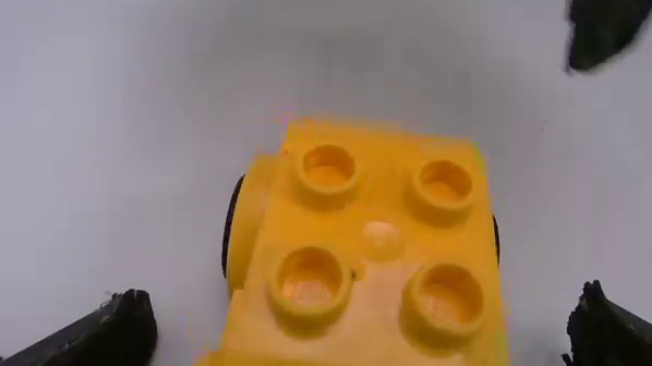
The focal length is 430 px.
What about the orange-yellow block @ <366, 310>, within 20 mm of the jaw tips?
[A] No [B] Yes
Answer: A
